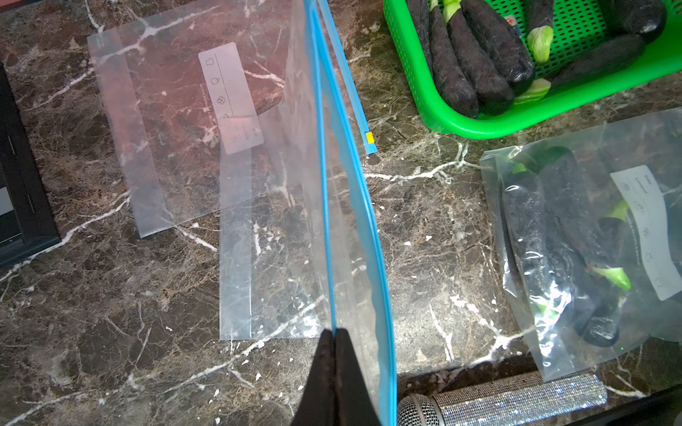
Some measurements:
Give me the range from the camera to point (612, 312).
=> Approx. 274mm.
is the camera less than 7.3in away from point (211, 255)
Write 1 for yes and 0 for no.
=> 0
